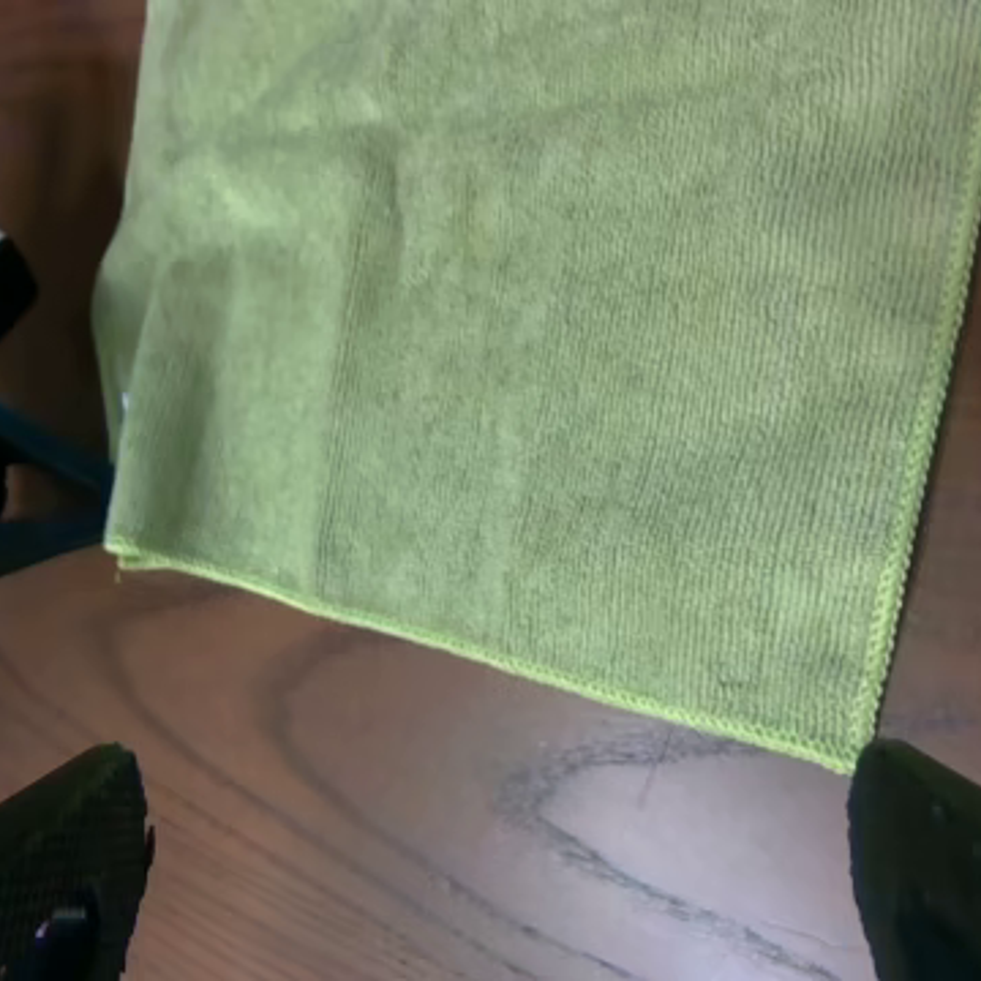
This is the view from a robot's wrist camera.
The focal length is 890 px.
What vertical correction in the tool frame aligns the tool tip with the cloth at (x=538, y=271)?
Options: up by 1.0in | down by 1.0in
Answer: up by 1.0in
In gripper-forward terms, how far away is the cloth from the tips?
Options: 3.9in | 1.4in | 2.3in | 6.5in
Answer: 6.5in
Please say if the cloth is on the left or right of the tool.
Options: right | left
Answer: right
